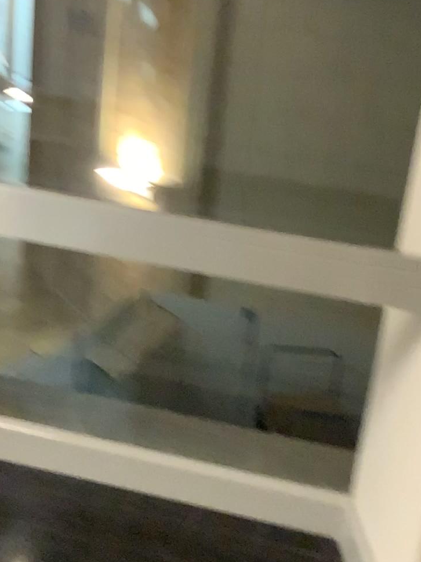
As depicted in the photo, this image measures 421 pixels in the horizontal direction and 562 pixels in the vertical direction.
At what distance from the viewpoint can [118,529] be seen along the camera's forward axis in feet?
8.49

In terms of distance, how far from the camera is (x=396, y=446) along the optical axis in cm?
224

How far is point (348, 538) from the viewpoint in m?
2.50

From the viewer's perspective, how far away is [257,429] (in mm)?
2968

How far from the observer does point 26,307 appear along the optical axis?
9.29 feet

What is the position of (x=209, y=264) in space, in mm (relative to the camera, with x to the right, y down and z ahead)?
(-2, -38, 2188)

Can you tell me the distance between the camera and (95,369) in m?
3.23

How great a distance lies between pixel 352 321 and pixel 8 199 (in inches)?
40.0

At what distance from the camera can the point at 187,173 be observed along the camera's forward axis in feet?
8.51

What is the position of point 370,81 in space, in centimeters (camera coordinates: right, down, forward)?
(41, -50, 240)

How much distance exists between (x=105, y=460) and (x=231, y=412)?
0.44 meters

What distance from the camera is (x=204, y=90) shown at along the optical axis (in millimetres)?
2526

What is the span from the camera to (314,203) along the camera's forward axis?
251 cm

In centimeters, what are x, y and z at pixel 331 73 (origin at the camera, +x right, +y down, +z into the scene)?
(31, -53, 242)
